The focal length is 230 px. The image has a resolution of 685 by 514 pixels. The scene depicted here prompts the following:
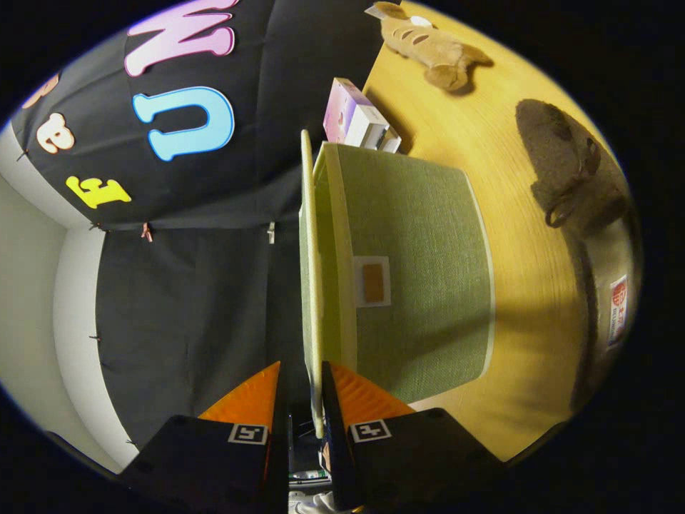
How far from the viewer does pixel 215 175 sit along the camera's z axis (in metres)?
0.764

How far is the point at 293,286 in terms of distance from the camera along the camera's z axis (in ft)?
3.430

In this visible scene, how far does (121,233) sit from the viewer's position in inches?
36.74

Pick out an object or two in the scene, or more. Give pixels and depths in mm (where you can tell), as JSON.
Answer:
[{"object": "dark shoe", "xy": [569, 171]}, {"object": "green fabric storage box", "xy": [419, 271], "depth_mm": 191}, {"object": "tan plush toy", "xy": [434, 44]}, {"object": "wooden table", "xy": [505, 143]}]

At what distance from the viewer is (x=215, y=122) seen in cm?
51.3

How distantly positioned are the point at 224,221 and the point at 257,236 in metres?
0.197

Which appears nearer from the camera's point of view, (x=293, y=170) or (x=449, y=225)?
(x=449, y=225)

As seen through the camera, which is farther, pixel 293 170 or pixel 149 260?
pixel 149 260

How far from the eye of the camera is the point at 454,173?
23.7 cm

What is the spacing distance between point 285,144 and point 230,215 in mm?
548

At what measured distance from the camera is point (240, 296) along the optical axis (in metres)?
0.991

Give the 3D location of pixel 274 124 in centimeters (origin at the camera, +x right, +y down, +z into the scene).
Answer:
(-18.6, -46.8, 58.5)

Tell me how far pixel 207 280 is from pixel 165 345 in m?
0.463

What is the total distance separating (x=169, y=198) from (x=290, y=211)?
1.949 ft

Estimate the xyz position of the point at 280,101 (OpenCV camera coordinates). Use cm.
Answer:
(-14.7, -50.0, 49.7)

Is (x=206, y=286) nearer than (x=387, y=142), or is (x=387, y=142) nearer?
(x=387, y=142)

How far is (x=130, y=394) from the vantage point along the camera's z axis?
2.167 feet

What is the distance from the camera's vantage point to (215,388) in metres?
0.826
